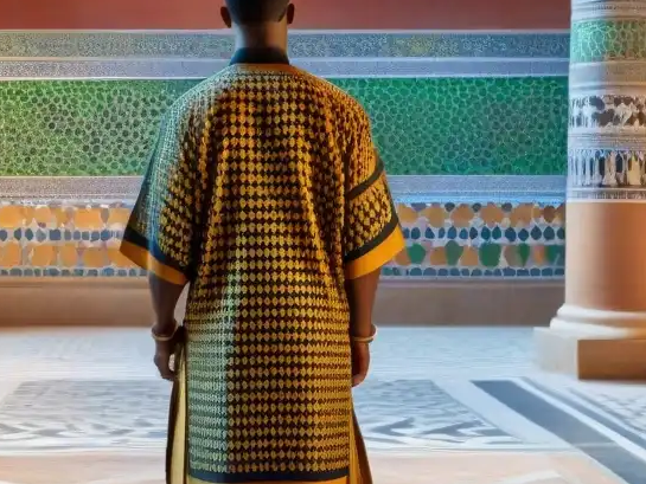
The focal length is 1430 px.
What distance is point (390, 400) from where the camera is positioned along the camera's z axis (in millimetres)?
6169

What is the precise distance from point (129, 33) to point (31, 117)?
0.85 m

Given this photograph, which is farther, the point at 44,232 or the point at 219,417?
the point at 44,232

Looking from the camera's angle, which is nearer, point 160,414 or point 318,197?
point 318,197

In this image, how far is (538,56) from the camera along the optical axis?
30.8 feet

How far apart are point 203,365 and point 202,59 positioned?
667cm

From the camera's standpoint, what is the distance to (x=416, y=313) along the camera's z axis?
941 centimetres

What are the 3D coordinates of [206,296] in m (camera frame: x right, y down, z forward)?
(-0.22, 0.10, 2.75)

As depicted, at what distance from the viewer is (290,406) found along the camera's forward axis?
2713mm

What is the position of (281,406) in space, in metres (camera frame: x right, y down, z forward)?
(-0.08, 0.31, 2.71)

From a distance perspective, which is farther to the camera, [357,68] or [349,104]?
[357,68]

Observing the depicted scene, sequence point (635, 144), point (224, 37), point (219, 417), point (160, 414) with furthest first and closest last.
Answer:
point (224, 37)
point (635, 144)
point (160, 414)
point (219, 417)

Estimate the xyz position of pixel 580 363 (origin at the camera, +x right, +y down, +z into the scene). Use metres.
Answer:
(1.20, 0.57, 6.86)

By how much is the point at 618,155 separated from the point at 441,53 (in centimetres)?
260

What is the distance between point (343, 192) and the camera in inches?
110

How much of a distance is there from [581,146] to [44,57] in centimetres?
380

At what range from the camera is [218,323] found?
273 centimetres

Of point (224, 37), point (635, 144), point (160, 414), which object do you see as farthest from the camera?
point (224, 37)

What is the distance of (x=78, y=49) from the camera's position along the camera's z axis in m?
9.20

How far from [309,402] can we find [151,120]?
6.73m

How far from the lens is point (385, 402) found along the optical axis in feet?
20.0

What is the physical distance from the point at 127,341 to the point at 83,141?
1.58m

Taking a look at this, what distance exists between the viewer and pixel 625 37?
6.97 metres
